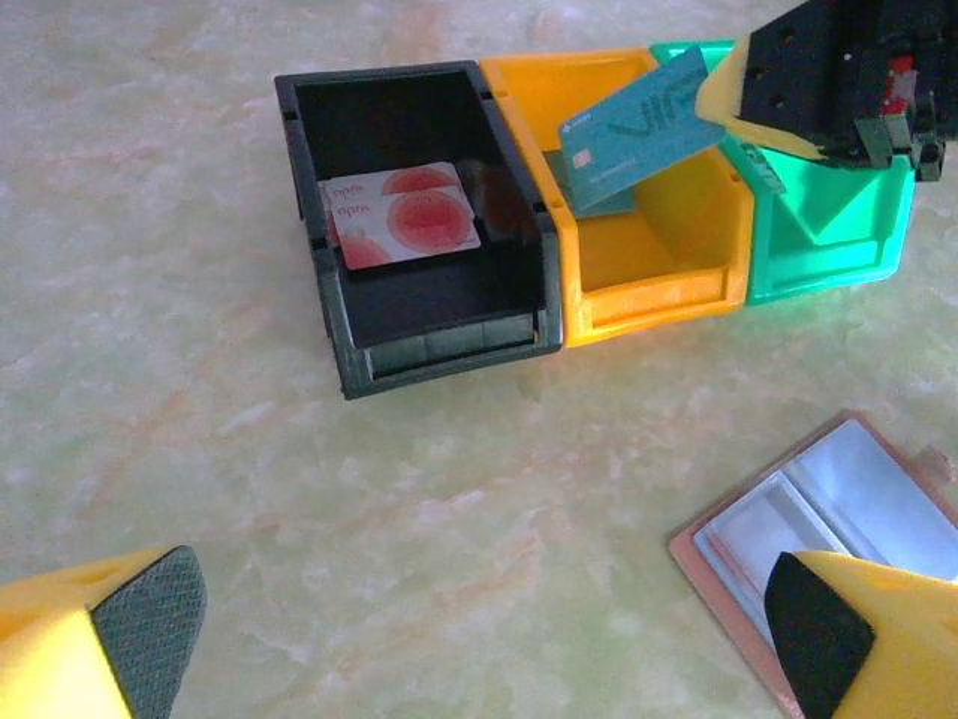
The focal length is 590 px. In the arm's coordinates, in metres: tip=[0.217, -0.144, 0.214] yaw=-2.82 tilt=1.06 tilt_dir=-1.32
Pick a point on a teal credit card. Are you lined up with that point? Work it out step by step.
Teal credit card: at (644, 140)
Where the gripper would land if lowered vertically: (425, 654)
Error right in the image: about 0.094 m
Error up in the image: about 0.238 m
Image right, in the arm's axes = (cos(yaw), sin(yaw)) = (cos(-2.82), sin(-2.82)) = (-0.949, -0.316)
Image up, in the arm's axes = (-sin(yaw), cos(yaw)) = (0.316, -0.949)
Move = error right * image right + error up * image up = 0.094 * (-0.949, -0.316) + 0.238 * (0.316, -0.949) = (-0.014, -0.256) m
New position = tip + move = (0.217, -0.144) + (-0.014, -0.256) = (0.203, -0.400) m
Length of the move = sqrt((-0.014)^2 + (-0.256)^2) = 0.256 m
Lined up (within 0.02 m)? 0.256 >= 0.02, so no
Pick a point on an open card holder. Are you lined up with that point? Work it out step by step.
Open card holder: at (841, 502)
Where the gripper would land if lowered vertically: (425, 654)
Error right in the image: about 0.222 m
Error up in the image: about 0.080 m
Image right, in the arm's axes = (cos(yaw), sin(yaw)) = (cos(-2.82), sin(-2.82)) = (-0.949, -0.316)
Image up, in the arm's axes = (-sin(yaw), cos(yaw)) = (0.316, -0.949)
Move = error right * image right + error up * image up = 0.222 * (-0.949, -0.316) + 0.080 * (0.316, -0.949) = (-0.185, -0.146) m
New position = tip + move = (0.217, -0.144) + (-0.185, -0.146) = (0.032, -0.290) m
Length of the move = sqrt((-0.185)^2 + (-0.146)^2) = 0.236 m
Lined up (within 0.02 m)? 0.236 >= 0.02, so no
